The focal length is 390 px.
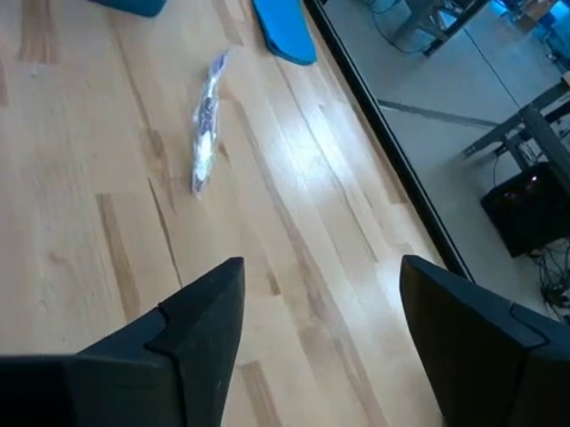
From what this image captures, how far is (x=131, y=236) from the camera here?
0.967 ft

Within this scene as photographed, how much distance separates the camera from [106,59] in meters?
0.363

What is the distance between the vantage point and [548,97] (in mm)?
2521

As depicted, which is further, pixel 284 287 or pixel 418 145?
pixel 418 145

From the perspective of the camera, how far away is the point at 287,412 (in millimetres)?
294

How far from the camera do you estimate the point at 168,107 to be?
1.234 ft

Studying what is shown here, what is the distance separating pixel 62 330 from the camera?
24.1cm

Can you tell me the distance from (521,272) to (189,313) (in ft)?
9.579

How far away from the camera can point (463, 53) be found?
4.164m

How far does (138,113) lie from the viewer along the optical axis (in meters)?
0.354

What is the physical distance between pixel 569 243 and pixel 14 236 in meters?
3.203

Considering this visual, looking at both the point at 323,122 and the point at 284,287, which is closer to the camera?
the point at 284,287

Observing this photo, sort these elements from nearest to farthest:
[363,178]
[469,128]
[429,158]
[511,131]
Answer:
[363,178]
[429,158]
[511,131]
[469,128]

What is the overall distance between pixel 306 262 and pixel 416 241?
0.627ft

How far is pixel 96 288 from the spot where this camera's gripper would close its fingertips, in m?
0.211

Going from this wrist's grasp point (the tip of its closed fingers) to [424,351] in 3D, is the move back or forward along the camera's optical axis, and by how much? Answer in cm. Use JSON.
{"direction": "back", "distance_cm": 1.7}

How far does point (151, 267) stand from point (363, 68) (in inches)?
103.43

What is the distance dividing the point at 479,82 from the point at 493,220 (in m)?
2.036

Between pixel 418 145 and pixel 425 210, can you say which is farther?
pixel 418 145

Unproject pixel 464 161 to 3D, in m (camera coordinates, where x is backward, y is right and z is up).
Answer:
(-2.847, 1.343, 0.385)

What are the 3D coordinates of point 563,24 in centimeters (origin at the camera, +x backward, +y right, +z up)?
(-432.7, 321.6, 218.5)

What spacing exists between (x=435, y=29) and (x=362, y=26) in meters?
0.724

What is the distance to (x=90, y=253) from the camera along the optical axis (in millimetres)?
272

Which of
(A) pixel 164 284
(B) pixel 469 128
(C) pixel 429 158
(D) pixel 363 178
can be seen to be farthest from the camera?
(B) pixel 469 128

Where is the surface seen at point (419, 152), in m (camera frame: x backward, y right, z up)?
(-2.519, 0.886, 0.402)

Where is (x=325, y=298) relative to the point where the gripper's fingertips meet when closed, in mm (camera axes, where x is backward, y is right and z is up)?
(-260, 26, -63)

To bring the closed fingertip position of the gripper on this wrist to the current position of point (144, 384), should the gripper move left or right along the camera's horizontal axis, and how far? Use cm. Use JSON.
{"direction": "left", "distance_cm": 3.1}
